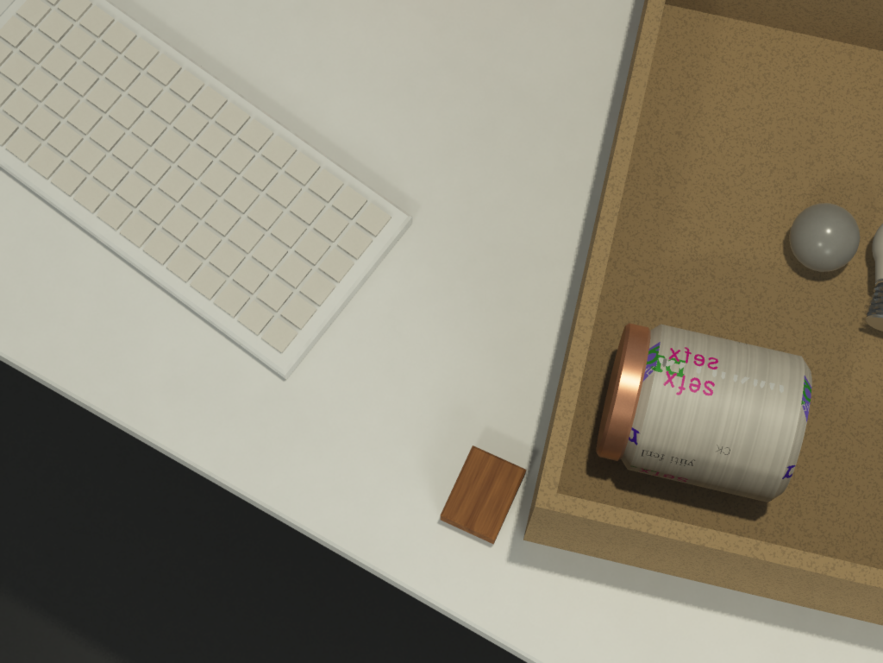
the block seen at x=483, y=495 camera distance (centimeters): 97.1
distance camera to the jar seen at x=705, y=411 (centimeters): 91.4
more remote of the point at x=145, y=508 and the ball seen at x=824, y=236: point at x=145, y=508
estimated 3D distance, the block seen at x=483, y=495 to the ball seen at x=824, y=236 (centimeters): 26.1
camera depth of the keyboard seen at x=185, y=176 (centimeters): 102.9
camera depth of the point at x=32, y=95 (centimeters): 104.5
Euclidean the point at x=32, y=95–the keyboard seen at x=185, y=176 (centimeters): 11.6
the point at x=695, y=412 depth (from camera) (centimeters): 91.4
